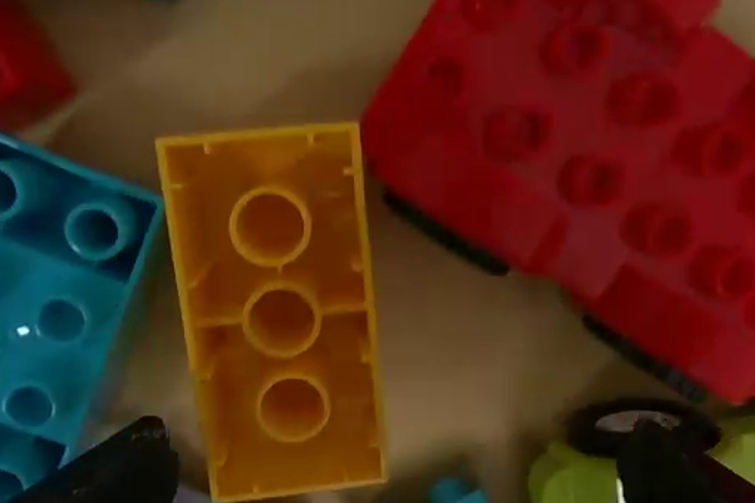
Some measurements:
In order to align with the yellow-orange brick at <280, 311>, should the arm translate left or right? Left
does the tool need to go right to center on the teal brick at <19, 311>
(yes/no) No
What's the camera's distance to the yellow-orange brick at <280, 311>? Use inches. No need to be exact. Around 4 inches
